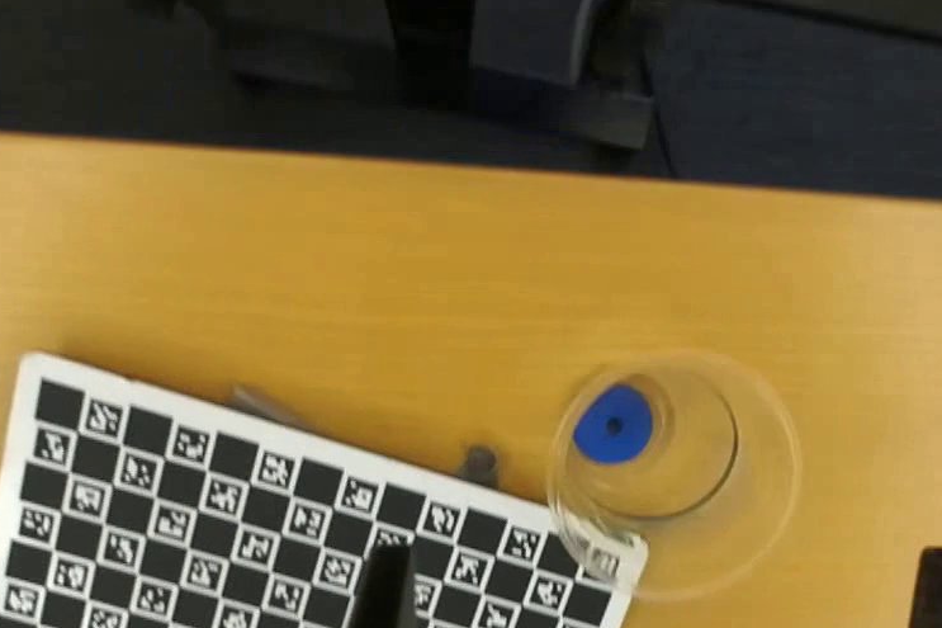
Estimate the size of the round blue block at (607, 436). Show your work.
Physical span ~ 3.9 cm
Edge pixels: (587, 457), (646, 398)
Apparent span = sqrt((646 - 587)**2 + (457 - 398)**2) = 83 px
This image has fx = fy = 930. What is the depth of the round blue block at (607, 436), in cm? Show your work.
Depth = focal length * physical span / apparent span = 930 * 3.9 / 83 = 43.7 cm
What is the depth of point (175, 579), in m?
0.446
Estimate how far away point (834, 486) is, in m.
0.456
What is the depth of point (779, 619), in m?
0.473
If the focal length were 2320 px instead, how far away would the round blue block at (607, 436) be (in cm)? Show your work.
Depth = focal length * physical span / apparent span = 2320 * 3.9 / 83 = 109.0 cm
